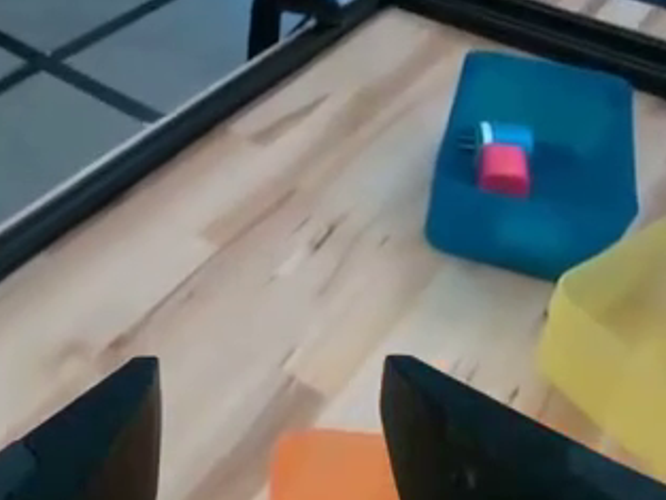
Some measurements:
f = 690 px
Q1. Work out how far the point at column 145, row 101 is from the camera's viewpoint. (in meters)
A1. 2.084 m

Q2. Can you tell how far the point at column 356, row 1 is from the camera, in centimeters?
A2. 75.6 cm

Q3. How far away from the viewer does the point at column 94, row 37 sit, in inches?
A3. 91.7 in

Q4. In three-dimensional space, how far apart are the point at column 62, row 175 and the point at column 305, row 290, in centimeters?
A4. 151.4 cm

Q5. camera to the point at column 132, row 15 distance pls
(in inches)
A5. 97.2 in

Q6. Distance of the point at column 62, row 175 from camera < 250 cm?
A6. yes

